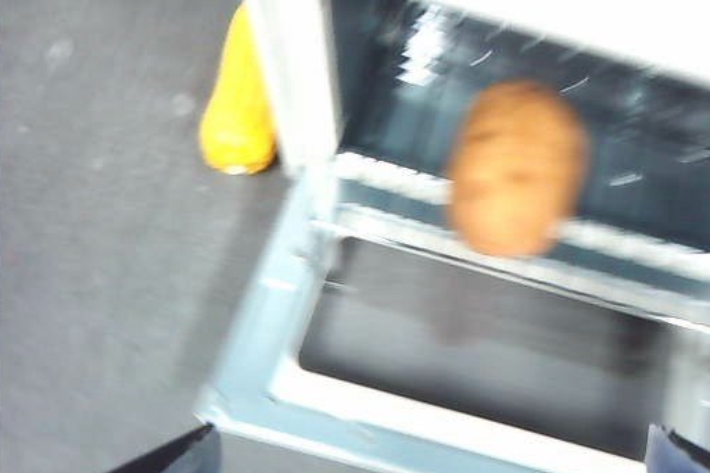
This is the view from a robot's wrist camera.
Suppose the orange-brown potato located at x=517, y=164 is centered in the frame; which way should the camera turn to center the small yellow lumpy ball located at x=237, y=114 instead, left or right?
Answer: Left.
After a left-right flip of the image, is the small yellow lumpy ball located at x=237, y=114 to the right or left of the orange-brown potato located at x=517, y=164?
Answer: Right.
